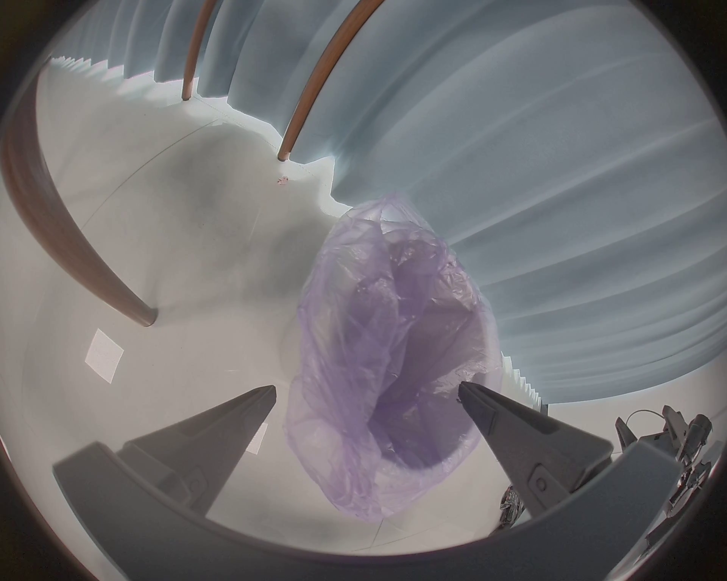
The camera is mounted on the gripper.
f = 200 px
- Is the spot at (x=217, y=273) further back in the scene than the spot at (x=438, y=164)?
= No.
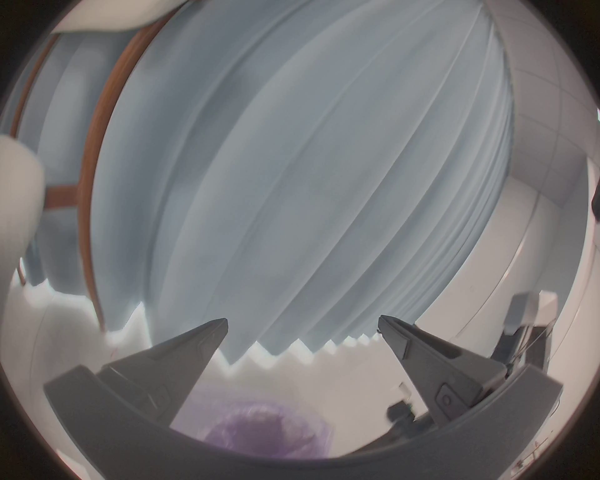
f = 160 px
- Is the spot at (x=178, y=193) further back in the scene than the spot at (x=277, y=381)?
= No.
